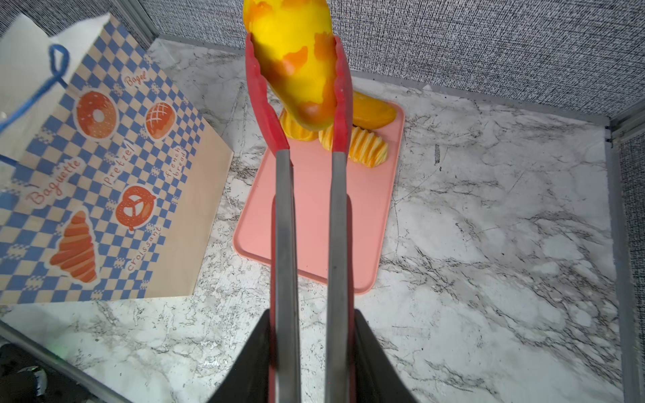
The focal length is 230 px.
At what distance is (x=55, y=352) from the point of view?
15.65 inches

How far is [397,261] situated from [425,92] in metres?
0.361

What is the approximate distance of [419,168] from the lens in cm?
45.2

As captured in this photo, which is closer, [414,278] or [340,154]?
[340,154]

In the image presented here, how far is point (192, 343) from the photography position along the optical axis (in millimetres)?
382

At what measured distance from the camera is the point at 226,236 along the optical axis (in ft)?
1.446

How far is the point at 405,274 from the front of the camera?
387 millimetres

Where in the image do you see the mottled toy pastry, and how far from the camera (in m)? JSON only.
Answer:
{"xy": [293, 59], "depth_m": 0.120}

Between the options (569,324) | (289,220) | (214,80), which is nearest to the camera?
(289,220)

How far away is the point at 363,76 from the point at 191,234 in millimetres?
505

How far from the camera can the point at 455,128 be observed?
473mm

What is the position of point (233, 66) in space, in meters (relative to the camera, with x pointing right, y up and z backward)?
(-0.210, 0.316, -0.599)

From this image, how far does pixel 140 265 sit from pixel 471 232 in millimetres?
523

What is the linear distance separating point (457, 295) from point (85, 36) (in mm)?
584

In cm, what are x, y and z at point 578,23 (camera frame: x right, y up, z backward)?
(43.5, 26.1, -36.8)

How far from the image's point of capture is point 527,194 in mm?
413

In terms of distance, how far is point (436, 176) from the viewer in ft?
1.448

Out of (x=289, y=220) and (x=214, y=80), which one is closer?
(x=289, y=220)
